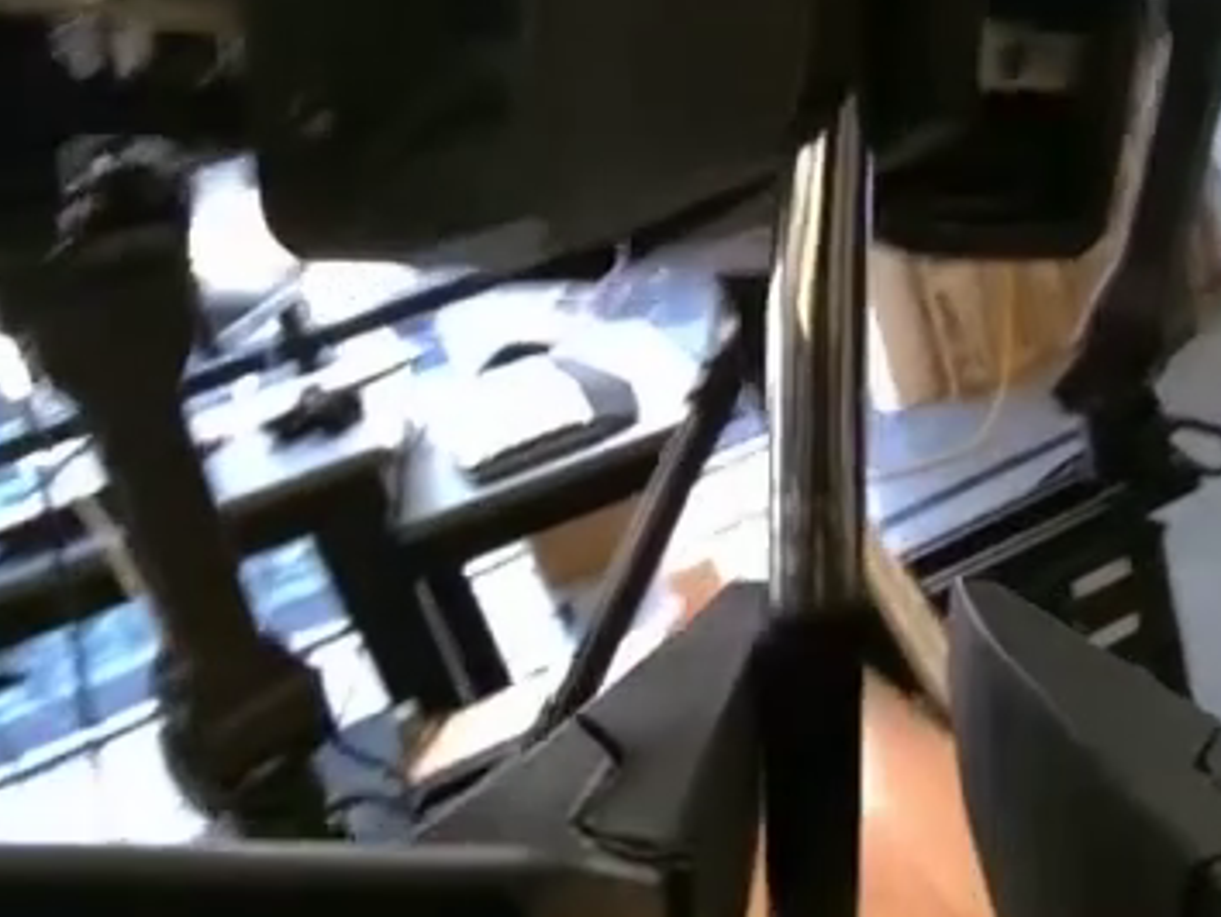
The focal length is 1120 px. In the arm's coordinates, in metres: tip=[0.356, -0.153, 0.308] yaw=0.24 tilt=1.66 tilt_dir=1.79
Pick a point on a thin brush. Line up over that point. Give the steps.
Thin brush: at (812, 353)
Going straight down, the gripper lands at: (855, 629)
Error right in the picture ≈ 0.003 m
Error up in the picture ≈ -0.007 m (measured parallel to the ground, though from here the point appears above the landing spot)
Picture right, in the arm's axes = (cos(yaw), sin(yaw)) = (cos(0.24), sin(0.24)) = (0.971, 0.238)
Picture up, in the arm's axes = (-sin(yaw), cos(yaw)) = (-0.238, 0.971)
Move = error right × picture right + error up × picture up = 0.003 × (0.971, 0.238) + (-0.007) × (-0.238, 0.971) = (0.005, -0.006) m
New position = tip + move = (0.356, -0.153) + (0.005, -0.006) = (0.361, -0.159) m
Distance to move = √(0.005² + (-0.006)²) = 0.008 m
Lined up to begin with (within 0.02 m)? 0.008 < 0.02, so yes
